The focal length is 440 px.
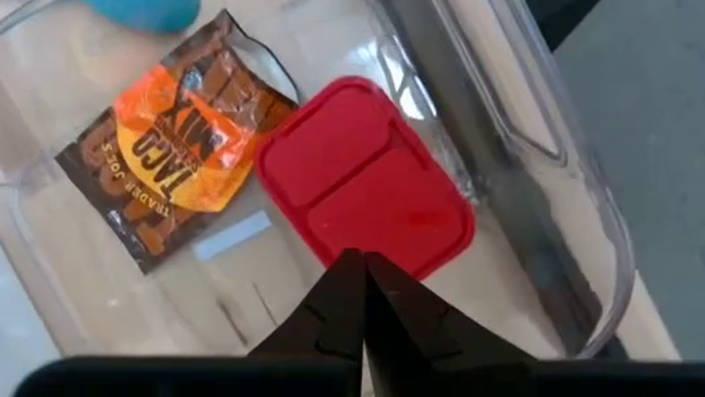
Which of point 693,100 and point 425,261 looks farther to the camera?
point 693,100

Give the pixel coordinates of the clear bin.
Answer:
(549, 220)

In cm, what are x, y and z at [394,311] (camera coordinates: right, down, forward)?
(0.7, 1.9, 7.4)

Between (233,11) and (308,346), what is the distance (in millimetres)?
196

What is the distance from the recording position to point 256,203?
8.66 inches

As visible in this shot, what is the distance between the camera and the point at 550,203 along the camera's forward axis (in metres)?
0.196

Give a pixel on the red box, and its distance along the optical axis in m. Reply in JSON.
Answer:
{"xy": [366, 198], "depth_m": 0.133}

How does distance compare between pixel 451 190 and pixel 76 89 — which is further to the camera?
pixel 76 89

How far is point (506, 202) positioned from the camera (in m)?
0.204

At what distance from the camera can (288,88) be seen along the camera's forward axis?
19.4 cm

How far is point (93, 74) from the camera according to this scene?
22.0 cm

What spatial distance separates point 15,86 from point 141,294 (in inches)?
5.22

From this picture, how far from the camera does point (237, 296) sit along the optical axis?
22.7cm

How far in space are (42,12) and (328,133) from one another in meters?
0.197

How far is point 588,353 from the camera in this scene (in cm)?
20.5

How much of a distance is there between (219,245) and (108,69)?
11.0cm

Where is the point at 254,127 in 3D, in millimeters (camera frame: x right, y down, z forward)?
(-43, -31, 191)

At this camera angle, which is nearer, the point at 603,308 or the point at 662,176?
the point at 603,308

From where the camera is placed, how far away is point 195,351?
232mm

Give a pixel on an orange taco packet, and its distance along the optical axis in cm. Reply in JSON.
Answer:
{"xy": [179, 139], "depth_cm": 20.7}
